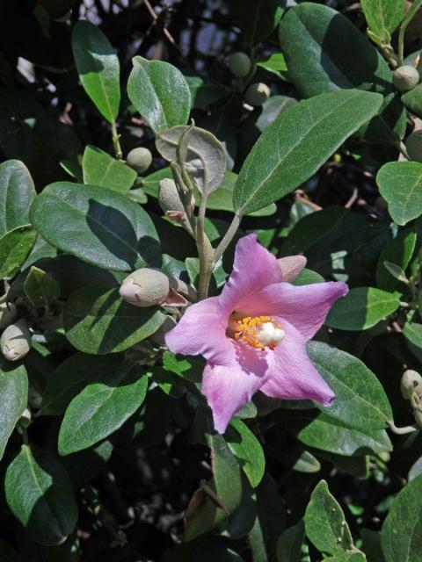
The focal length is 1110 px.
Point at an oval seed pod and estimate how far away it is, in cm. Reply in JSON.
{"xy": [145, 287], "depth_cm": 33.3}
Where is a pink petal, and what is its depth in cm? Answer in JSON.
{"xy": [296, 304], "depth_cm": 34.6}
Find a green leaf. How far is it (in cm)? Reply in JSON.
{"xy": [300, 145], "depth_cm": 36.3}
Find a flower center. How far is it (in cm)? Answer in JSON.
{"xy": [257, 331], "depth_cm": 34.6}
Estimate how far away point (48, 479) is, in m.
0.40
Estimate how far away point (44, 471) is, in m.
0.40
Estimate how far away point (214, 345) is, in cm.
33.7
